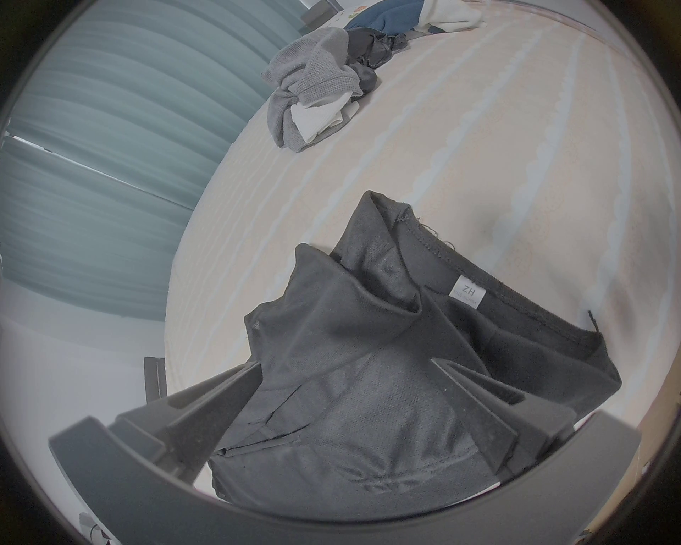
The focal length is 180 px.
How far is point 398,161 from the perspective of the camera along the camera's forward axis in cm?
15.7

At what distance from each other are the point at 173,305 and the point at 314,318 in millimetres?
968

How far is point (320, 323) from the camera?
13.5 centimetres

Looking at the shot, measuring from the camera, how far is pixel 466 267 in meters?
0.11

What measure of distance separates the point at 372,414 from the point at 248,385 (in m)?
0.09

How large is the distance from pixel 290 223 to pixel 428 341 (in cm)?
20.4

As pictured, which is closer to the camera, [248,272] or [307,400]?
[307,400]

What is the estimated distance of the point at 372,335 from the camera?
0.12m

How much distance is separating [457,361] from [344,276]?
9.3cm

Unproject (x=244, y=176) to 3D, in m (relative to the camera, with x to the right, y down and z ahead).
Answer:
(-0.253, -0.253, 0.421)

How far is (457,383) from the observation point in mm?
62

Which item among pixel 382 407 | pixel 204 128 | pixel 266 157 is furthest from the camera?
pixel 204 128

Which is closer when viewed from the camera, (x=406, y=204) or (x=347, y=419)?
(x=347, y=419)

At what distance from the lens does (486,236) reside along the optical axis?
0.10 m

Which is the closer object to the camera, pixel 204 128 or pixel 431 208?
pixel 431 208

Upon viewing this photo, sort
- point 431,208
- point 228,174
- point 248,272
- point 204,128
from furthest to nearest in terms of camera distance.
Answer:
point 204,128
point 228,174
point 248,272
point 431,208

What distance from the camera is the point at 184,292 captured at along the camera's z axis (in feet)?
1.82

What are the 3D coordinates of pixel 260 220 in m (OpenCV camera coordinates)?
(-0.132, -0.087, 0.285)

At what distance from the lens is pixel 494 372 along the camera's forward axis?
76mm

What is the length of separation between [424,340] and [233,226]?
1.331 ft

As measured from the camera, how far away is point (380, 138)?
17.7 cm

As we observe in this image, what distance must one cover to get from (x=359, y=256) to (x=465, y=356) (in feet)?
0.32

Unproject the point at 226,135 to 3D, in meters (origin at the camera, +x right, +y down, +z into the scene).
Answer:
(-0.781, -0.942, 0.955)
